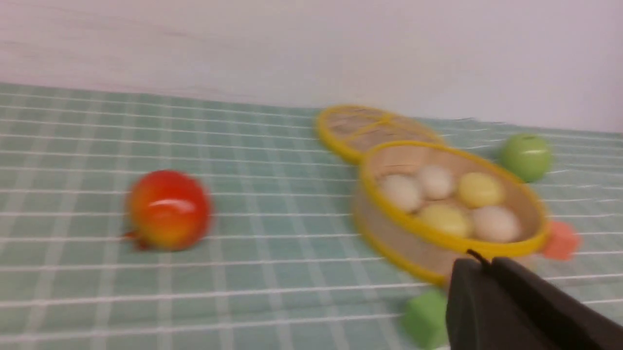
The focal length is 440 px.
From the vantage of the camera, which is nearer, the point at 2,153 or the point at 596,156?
the point at 2,153

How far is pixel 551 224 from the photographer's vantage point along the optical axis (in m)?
0.532

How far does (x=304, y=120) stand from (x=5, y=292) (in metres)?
0.499

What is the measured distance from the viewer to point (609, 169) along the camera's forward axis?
0.835 meters

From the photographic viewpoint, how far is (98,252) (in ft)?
1.356

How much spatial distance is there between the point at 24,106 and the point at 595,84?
105.4cm

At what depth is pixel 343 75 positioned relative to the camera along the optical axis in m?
0.785

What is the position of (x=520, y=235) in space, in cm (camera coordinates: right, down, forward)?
(24.2, 6.5, 51.8)

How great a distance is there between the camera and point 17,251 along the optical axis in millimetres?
395

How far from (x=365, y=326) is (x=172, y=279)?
181mm

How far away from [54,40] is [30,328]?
0.476m

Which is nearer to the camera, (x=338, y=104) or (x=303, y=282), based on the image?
(x=303, y=282)

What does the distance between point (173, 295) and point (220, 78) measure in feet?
1.449

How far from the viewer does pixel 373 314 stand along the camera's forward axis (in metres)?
0.413

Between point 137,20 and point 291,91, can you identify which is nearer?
point 137,20

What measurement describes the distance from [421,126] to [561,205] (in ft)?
0.825

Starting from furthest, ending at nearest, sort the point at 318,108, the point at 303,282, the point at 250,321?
1. the point at 318,108
2. the point at 303,282
3. the point at 250,321

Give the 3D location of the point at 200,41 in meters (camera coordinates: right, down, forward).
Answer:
(-0.178, -0.220, 0.696)

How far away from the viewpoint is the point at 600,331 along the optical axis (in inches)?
3.32

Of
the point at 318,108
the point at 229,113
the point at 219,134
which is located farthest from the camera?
the point at 318,108

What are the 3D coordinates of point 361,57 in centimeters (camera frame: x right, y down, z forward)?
(8.5, -21.7, 77.5)

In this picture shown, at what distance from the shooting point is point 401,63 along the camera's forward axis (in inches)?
31.52

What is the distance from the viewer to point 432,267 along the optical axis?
455 mm
